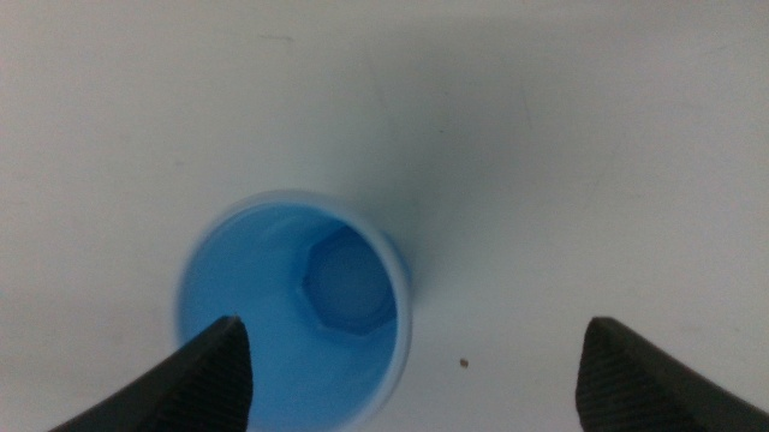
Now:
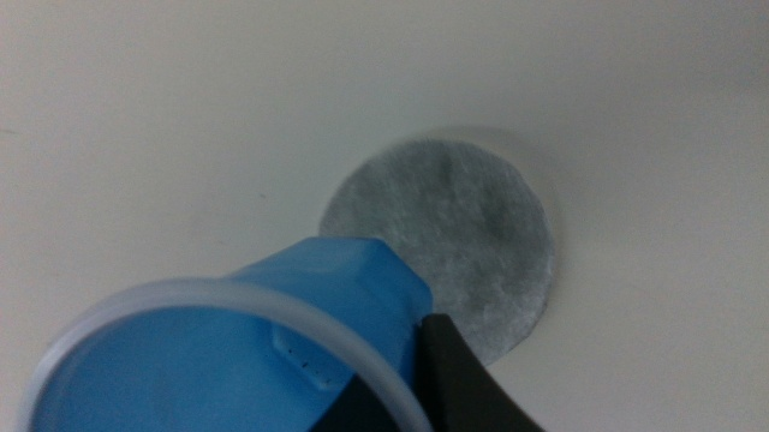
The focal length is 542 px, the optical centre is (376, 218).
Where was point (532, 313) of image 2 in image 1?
out of view
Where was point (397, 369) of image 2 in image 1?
on the gripper
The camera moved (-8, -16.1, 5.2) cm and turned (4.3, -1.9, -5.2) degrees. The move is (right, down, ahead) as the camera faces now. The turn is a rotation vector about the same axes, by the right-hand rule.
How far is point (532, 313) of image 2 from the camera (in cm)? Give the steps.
Same point in image 1: out of view, so can't triangulate
Estimated depth ≈ 19.7 cm
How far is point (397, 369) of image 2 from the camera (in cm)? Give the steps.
Same point in image 1: it moves with the camera, so can't triangulate
Estimated depth ≈ 9.3 cm
